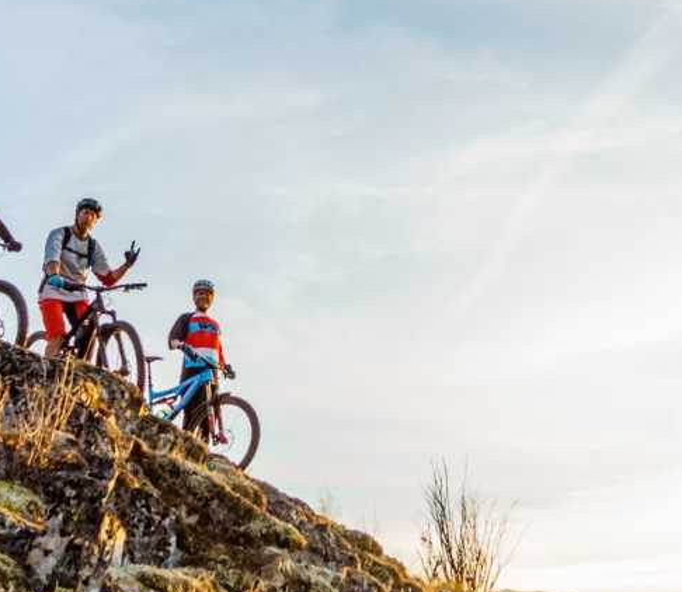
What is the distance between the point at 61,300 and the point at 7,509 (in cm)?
560

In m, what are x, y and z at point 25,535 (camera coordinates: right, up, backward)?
(-2.14, -1.61, -6.41)

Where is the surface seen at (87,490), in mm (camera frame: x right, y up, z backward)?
(-1938, -1471, -7226)

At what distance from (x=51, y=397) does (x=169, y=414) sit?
5.52 metres

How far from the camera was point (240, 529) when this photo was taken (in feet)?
28.2

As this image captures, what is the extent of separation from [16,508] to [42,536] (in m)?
0.35

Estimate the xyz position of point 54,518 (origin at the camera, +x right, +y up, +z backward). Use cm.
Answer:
(-208, -159, -684)

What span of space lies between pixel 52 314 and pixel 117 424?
317cm

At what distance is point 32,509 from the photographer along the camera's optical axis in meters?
6.80

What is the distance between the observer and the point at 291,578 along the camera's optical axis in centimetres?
811

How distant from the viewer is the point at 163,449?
31.2ft

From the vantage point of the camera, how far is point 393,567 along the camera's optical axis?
33.6ft

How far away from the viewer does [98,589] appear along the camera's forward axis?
250 inches

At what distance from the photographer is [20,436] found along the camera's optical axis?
7.48 metres

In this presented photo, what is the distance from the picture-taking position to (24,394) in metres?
8.43

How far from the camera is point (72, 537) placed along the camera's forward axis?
21.9 feet

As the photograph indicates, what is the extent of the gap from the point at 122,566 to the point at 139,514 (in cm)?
79

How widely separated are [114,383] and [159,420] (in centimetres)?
64
